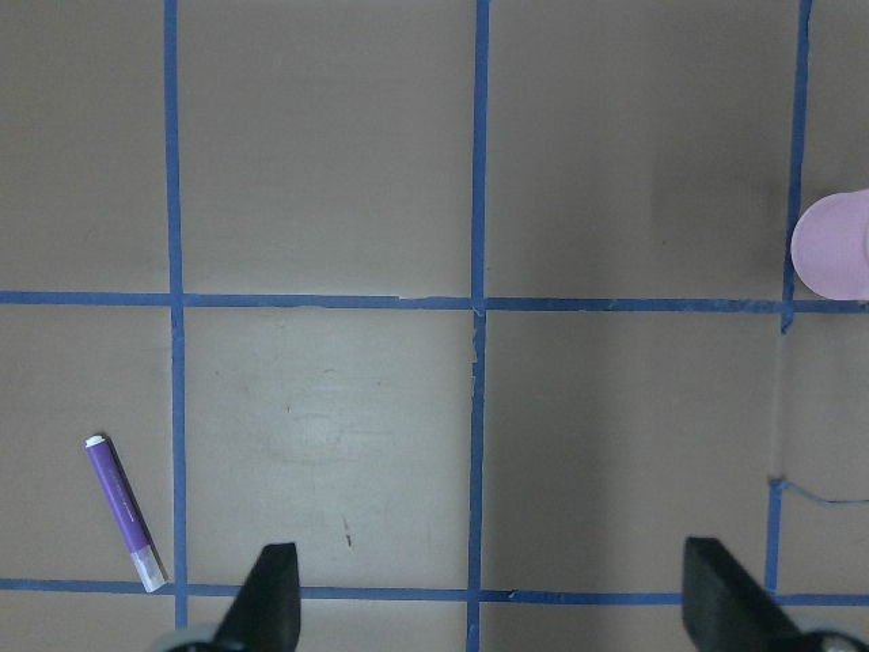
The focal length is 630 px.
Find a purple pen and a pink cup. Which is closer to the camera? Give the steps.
Purple pen: pixel (106, 467), depth ≈ 50.7 cm
Pink cup: pixel (831, 234), depth ≈ 44.0 cm
Depths: 44.0 < 50.7
Closer to the camera: pink cup
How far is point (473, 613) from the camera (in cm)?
52.0
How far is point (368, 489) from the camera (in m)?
0.513
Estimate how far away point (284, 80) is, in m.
0.490
